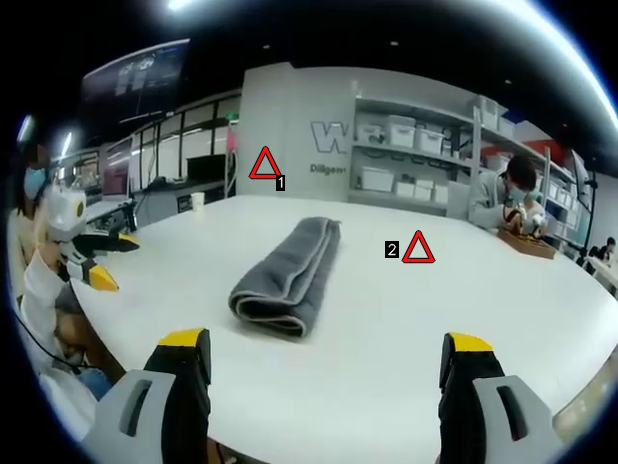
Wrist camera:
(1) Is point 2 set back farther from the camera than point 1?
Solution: no
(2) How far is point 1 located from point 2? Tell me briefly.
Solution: The actual distance between point 1 and point 2 is close to 2.61 metres.
